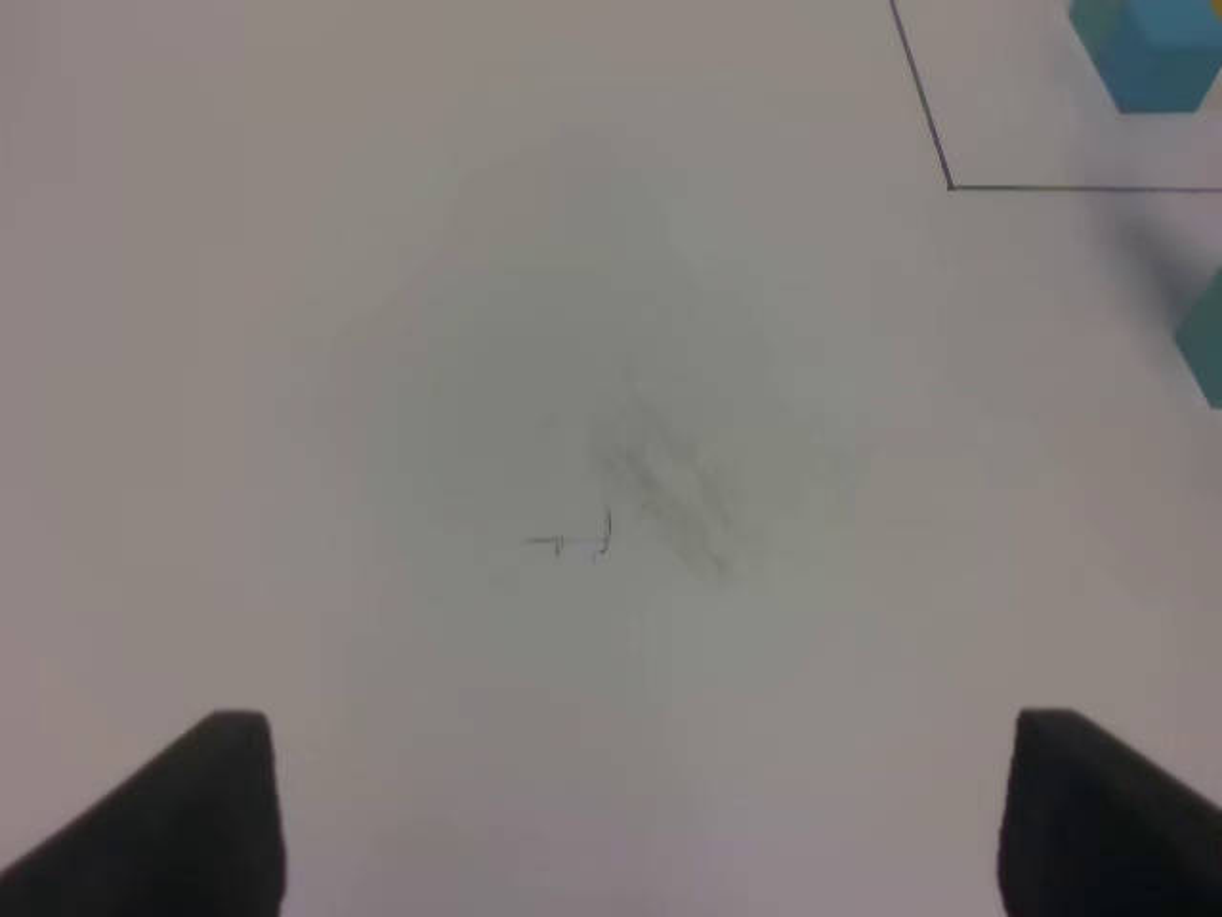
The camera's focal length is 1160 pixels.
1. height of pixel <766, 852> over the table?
0.0 cm.
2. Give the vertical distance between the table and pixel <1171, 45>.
3.1 cm.
